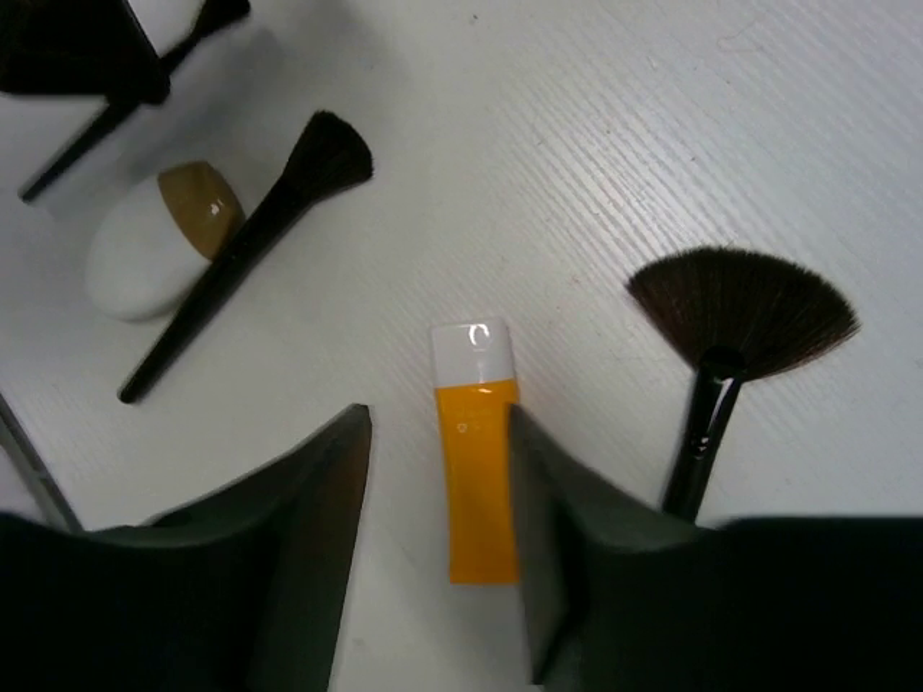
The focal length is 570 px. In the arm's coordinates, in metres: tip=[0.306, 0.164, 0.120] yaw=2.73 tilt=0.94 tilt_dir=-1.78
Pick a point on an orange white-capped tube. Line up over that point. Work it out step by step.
Orange white-capped tube: at (478, 475)
Going straight down, the gripper lands at: (505, 399)
Gap right in the image ≈ -0.011 m
Gap up in the image ≈ -0.032 m
Image right, in the arm's axes = (cos(yaw), sin(yaw)) = (cos(2.73), sin(2.73)) = (-0.916, 0.400)
Image up, in the arm's axes = (-sin(yaw), cos(yaw)) = (-0.400, -0.916)
Move = gap right * image right + gap up * image up = -0.011 * (-0.916, 0.400) + (-0.032) * (-0.400, -0.916) = (0.023, 0.025) m
Goal = tip + move = (0.306, 0.164) + (0.023, 0.025) = (0.329, 0.189) m
Distance to move = sqrt(0.023^2 + 0.025^2) = 0.034 m
Lined up before the move (within 0.02 m)? 0.034 >= 0.02, so no
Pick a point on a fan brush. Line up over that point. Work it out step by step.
Fan brush: at (742, 310)
Going straight down, the gripper lands at: (505, 399)
Gap right in the image ≈ 0.092 m
Gap up in the image ≈ 0.035 m
Image right, in the arm's axes = (cos(yaw), sin(yaw)) = (cos(2.73), sin(2.73)) = (-0.916, 0.400)
Image up, in the arm's axes = (-sin(yaw), cos(yaw)) = (-0.400, -0.916)
Move = gap right * image right + gap up * image up = 0.092 * (-0.916, 0.400) + 0.035 * (-0.400, -0.916) = (-0.098, 0.005) m
Goal = tip + move = (0.306, 0.164) + (-0.098, 0.005) = (0.208, 0.169) m
Distance to move = sqrt((-0.098)^2 + 0.005^2) = 0.098 m
Lined up before the move (within 0.02 m)? 0.098 >= 0.02, so no
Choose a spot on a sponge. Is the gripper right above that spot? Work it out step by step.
Sponge: at (139, 260)
Going straight down, the gripper lands at: (505, 399)
Gap right in the image ≈ -0.186 m
Gap up in the image ≈ 0.066 m
Image right, in the arm's axes = (cos(yaw), sin(yaw)) = (cos(2.73), sin(2.73)) = (-0.916, 0.400)
Image up, in the arm's axes = (-sin(yaw), cos(yaw)) = (-0.400, -0.916)
Move = gap right * image right + gap up * image up = -0.186 * (-0.916, 0.400) + 0.066 * (-0.400, -0.916) = (0.144, -0.135) m
Goal = tip + move = (0.306, 0.164) + (0.144, -0.135) = (0.450, 0.029) m
Distance to move = sqrt(0.144^2 + (-0.135)^2) = 0.197 m
Lined up (within 0.02 m)? 0.197 >= 0.02, so no
